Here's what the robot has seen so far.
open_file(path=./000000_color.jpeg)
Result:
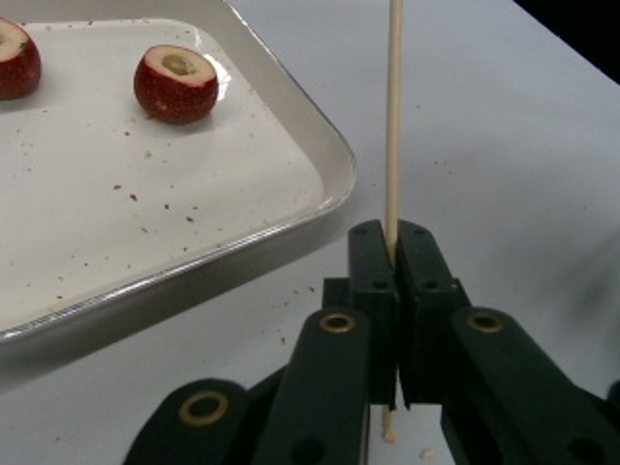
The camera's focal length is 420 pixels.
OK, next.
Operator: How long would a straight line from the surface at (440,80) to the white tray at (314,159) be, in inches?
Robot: 5.3 in
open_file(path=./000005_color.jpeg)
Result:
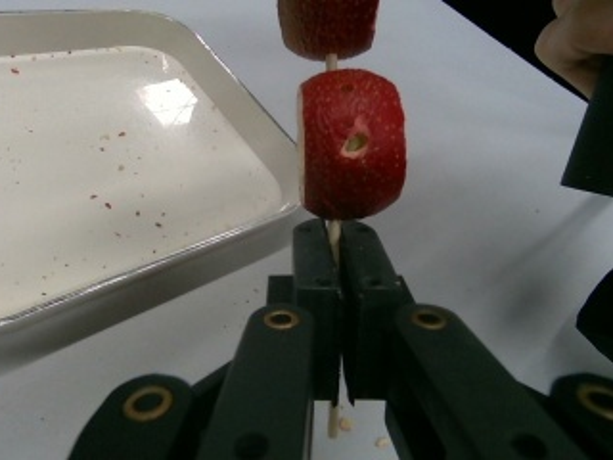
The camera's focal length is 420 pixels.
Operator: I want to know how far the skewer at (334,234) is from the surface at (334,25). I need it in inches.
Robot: 1.7 in
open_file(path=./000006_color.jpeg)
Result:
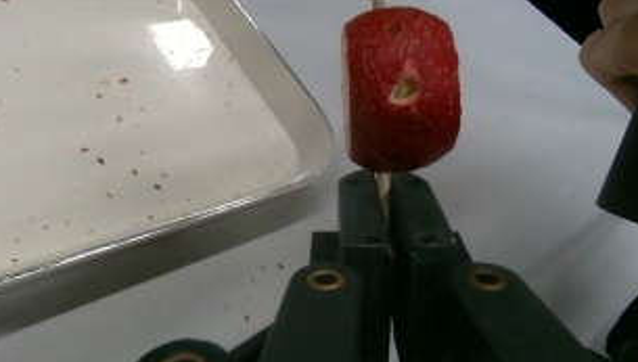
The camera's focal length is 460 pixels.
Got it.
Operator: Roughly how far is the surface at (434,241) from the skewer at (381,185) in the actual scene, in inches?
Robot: 0.9 in
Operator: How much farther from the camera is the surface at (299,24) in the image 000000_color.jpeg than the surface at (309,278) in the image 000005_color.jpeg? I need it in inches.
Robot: 6.9 in
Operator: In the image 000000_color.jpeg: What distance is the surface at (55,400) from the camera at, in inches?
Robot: 4.4 in
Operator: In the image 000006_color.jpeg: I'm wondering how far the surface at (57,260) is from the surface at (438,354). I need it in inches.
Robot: 3.7 in
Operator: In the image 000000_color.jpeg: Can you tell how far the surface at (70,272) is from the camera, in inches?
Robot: 5.1 in
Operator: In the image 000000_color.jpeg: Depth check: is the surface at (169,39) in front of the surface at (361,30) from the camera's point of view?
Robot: yes
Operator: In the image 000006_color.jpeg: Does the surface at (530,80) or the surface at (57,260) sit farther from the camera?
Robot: the surface at (530,80)
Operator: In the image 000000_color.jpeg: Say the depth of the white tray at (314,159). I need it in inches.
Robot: 7.2 in
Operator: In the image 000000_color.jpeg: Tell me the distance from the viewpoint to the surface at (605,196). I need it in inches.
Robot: 9.5 in
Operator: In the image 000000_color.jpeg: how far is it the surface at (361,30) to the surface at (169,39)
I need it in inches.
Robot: 5.0 in
